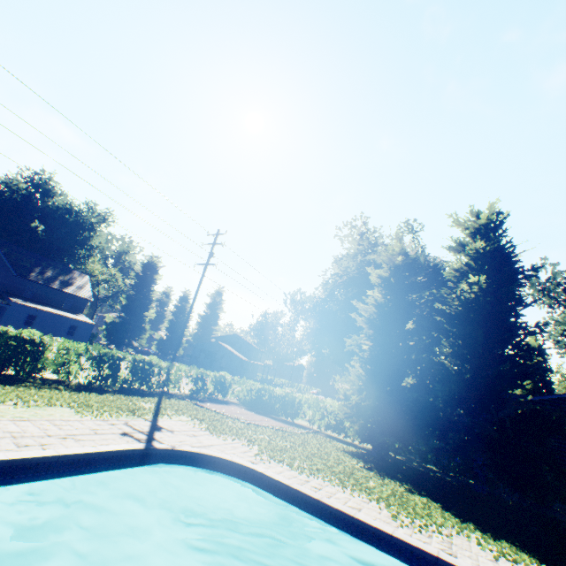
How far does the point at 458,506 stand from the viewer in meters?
9.05

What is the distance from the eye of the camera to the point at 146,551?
7113 millimetres

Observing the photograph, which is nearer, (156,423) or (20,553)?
(20,553)

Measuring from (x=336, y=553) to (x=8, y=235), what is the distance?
66.3 meters

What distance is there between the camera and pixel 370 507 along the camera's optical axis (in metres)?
7.22

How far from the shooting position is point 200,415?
1294 cm

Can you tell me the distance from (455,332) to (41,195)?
2623 inches

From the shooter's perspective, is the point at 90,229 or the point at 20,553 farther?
the point at 90,229

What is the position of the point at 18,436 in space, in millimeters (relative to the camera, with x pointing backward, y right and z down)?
(-6098, -5707, 3306)

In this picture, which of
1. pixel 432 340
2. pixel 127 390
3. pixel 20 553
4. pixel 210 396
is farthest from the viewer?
pixel 432 340

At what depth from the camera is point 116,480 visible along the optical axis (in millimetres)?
6711

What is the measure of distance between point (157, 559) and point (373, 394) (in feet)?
34.6

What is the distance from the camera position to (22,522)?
17.2 ft

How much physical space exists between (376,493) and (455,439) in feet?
16.8

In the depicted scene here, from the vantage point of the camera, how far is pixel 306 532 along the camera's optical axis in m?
6.68

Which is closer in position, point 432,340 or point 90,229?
point 432,340

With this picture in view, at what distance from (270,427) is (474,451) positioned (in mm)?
8724

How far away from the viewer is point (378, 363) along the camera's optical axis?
14.4 m

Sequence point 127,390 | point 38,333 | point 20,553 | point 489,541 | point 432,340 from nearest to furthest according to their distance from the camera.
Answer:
1. point 20,553
2. point 489,541
3. point 38,333
4. point 127,390
5. point 432,340

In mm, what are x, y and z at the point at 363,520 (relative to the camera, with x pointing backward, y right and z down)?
(-6230, 1782, 5228)

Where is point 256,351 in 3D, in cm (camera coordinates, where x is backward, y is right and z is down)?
(-7269, -670, 1760)

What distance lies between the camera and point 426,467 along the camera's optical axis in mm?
14781

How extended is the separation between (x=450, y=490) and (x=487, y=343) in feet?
20.8
